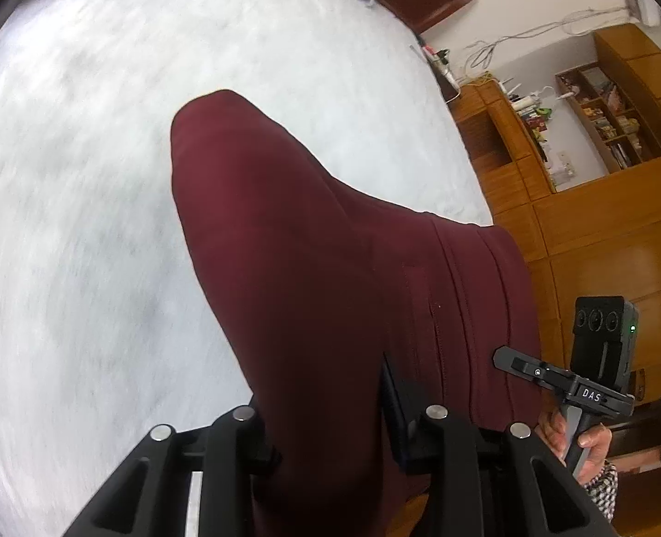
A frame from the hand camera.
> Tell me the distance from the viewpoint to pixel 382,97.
roughly 51.7 cm
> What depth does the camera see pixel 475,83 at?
roughly 166.3 cm
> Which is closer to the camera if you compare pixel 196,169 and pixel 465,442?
pixel 465,442
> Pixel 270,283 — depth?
roughly 8.6 cm
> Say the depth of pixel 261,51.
roughly 31.6 cm
